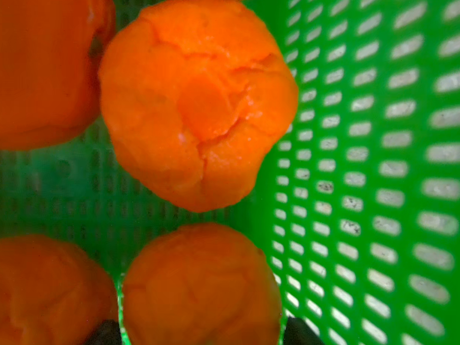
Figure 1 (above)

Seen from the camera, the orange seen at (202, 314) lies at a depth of 8.5 centimetres.
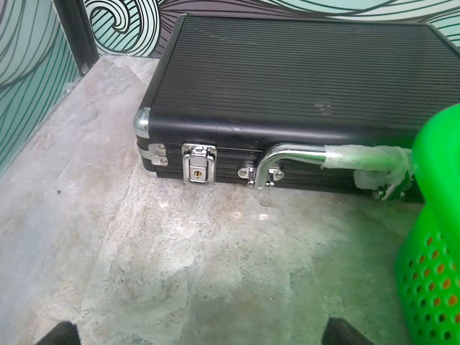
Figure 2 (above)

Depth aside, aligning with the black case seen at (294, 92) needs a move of 7.5 centimetres to the right and 5.8 centimetres up.
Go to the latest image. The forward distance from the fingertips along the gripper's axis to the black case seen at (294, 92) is 15.0 centimetres.
